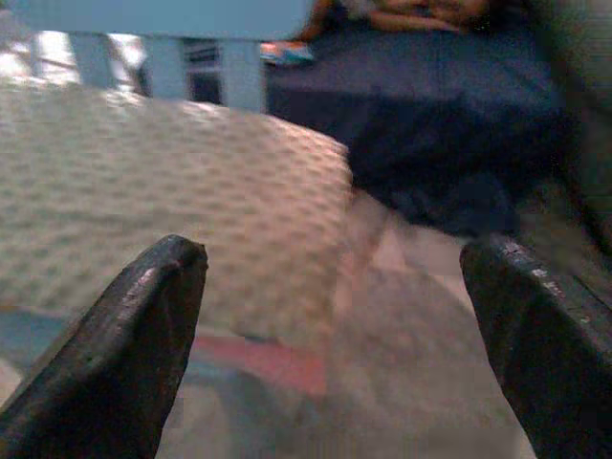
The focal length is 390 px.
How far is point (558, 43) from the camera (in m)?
0.812
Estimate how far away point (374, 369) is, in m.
0.656
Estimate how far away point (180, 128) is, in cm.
38.7
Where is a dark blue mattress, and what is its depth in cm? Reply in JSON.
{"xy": [451, 121], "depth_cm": 77.7}
